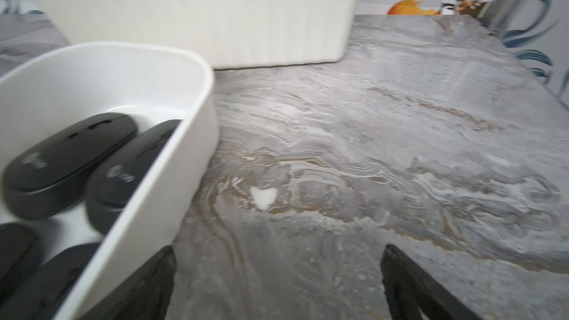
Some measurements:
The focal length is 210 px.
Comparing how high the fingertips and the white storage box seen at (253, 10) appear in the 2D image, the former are lower.
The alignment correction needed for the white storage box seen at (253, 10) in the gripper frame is 3cm left and 10cm up.
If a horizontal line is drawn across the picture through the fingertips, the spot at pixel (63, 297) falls below it.
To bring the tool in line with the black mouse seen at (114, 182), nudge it left.
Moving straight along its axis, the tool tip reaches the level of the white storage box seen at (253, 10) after 18cm.
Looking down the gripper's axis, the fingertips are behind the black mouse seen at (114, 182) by 4cm.
